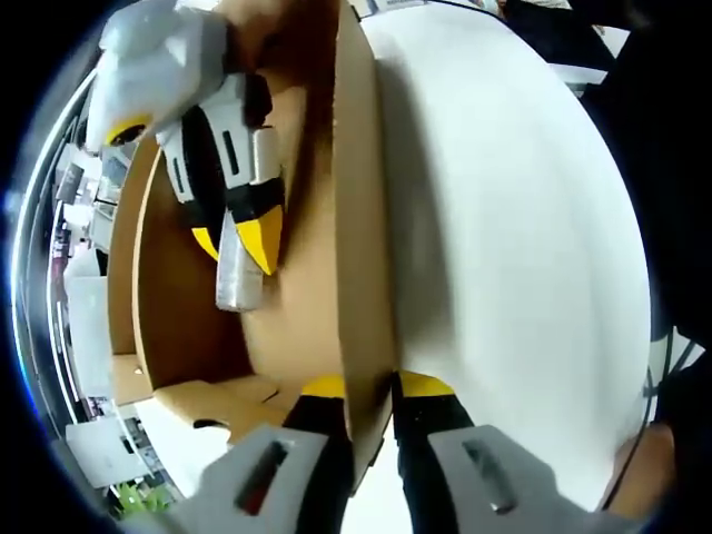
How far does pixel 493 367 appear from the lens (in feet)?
0.40

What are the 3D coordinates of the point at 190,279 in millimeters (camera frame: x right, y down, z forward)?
(-156, 10, 158)

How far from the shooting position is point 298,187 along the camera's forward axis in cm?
16.2

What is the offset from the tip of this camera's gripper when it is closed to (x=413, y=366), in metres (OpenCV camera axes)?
(0.029, 0.011, 0.014)

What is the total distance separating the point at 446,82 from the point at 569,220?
14.3 cm

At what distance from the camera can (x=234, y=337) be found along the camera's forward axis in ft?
0.61

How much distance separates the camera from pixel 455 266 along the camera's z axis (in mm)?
135

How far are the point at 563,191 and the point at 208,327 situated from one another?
301 millimetres

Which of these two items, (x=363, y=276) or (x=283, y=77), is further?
(x=283, y=77)

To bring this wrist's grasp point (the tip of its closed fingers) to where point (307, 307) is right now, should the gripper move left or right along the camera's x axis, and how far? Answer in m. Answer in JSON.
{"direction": "left", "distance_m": 0.042}

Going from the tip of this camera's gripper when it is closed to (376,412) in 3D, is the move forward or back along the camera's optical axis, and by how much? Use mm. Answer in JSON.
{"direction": "back", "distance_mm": 35}

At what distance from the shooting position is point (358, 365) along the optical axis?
77 millimetres

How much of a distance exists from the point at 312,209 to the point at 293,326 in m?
0.09

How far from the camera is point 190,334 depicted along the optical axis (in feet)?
0.49

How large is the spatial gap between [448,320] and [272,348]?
13.5cm

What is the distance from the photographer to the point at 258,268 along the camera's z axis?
6.04 inches

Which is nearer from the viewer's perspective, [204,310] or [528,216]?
[528,216]

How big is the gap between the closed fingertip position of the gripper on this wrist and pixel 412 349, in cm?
3.1

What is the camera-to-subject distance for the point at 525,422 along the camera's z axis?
0.11 meters

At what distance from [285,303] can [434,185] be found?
13.3cm

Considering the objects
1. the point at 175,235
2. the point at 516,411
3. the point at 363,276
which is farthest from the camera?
the point at 175,235

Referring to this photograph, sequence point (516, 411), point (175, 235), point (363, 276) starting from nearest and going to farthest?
point (363, 276), point (516, 411), point (175, 235)

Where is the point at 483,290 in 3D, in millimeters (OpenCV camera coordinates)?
(67, 13, 129)

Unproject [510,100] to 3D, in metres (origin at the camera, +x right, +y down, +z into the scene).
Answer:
(0.109, -0.133, 0.126)

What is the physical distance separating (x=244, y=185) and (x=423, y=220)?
0.360 feet

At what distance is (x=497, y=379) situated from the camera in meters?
0.12

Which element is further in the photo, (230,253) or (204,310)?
(204,310)
